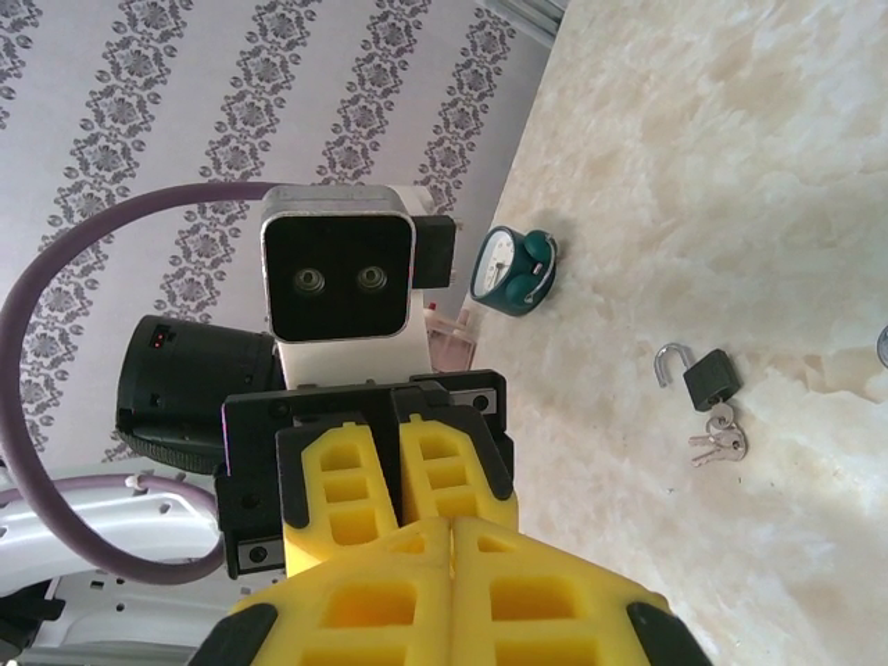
Suppose the picture is shown in a mirror. Does the black padlock then appear on the left?
Yes
After a horizontal mirror of the image, is the black padlock found to the left or right of the teal alarm clock?
Left
First claim: the teal alarm clock is not nearer the camera than the small silver key at [726, 444]. Second claim: the small silver key at [726, 444] is not nearer the camera than the teal alarm clock. Which is accurate, the first claim or the second claim?
The first claim
Would the teal alarm clock fit inside a box that only just holds the black padlock?
No
A gripper sweeps horizontally across the image from the right edge to the left edge. Which does it pass first, the small silver key at [726, 444] or the teal alarm clock?
The small silver key
Assuming they are the same real size, which would fill more of this camera's frame, the black padlock or the teal alarm clock?
The black padlock
